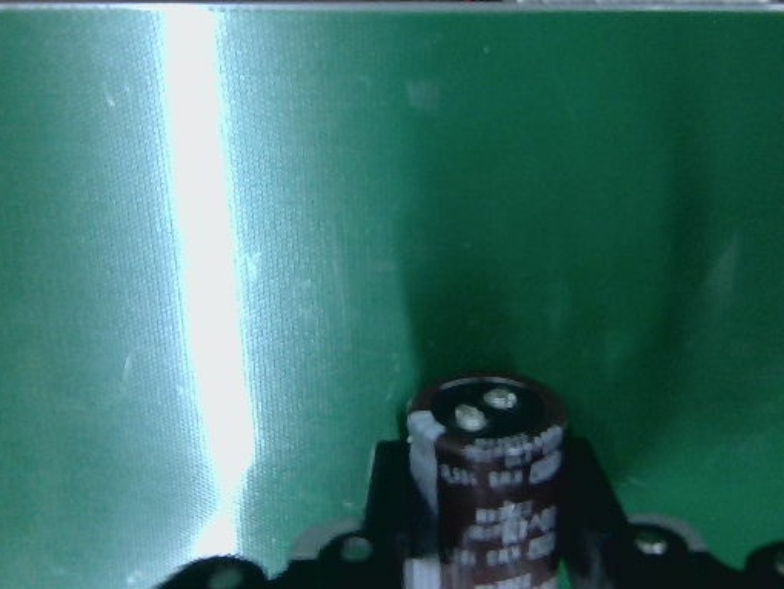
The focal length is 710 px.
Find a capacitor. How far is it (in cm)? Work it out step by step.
Location: (488, 434)
Endpoints: (413, 481), (558, 483)
Apparent span = sqrt((558 - 413)**2 + (483 - 481)**2) = 145 px
Real span ~ 2.7 cm
Depth = focal length * real span / apparent span = 710 * 2.7 / 145 = 13.2 cm
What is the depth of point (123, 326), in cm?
15.6
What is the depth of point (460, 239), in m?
0.143
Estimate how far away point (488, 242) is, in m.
0.142
